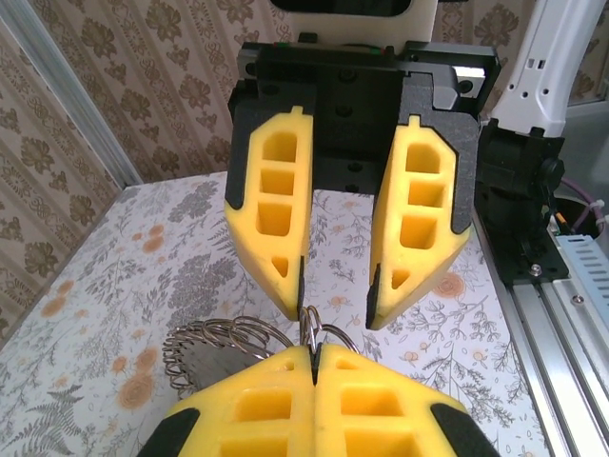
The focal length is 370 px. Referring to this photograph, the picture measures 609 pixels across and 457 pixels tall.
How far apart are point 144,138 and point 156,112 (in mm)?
82

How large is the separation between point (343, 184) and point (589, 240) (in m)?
0.435

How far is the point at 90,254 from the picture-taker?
686 millimetres

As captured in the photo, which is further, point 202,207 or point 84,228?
point 84,228

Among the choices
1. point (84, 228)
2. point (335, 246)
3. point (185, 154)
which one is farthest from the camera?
point (185, 154)

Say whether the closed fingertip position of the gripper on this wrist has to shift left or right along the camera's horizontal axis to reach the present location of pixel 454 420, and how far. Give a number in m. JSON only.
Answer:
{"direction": "right", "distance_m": 0.022}

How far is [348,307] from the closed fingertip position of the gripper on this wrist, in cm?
38.0

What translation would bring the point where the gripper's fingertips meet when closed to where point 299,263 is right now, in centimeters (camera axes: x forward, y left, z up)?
(1.7, 0.4, 2.4)

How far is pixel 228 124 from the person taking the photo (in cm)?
78.7

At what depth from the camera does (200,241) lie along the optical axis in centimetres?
63.7

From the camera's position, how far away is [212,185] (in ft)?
2.523

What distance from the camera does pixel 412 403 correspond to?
0.211 feet

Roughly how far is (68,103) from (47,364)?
1.738ft

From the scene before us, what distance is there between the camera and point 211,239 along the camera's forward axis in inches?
24.95

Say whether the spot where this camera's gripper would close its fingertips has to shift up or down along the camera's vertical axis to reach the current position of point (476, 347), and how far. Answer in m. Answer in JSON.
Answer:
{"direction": "down", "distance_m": 0.090}

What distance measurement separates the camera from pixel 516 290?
427 millimetres

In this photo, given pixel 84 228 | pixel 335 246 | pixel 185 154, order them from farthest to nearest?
pixel 185 154, pixel 84 228, pixel 335 246

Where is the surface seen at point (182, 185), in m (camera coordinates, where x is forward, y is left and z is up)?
(0.800, 0.271, 0.095)

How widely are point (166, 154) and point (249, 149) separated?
0.814 meters

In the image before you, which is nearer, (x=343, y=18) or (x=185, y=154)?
(x=343, y=18)

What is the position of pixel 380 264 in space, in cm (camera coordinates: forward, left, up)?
(11.1, -2.2, -1.0)

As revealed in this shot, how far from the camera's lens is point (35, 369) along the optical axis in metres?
0.509

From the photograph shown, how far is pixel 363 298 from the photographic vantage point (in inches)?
18.50

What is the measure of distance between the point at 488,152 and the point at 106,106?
29.97 inches

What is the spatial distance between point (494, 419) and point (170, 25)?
0.758m

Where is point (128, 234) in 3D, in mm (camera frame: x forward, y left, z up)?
(705, 342, -11)

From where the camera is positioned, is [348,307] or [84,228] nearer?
[348,307]
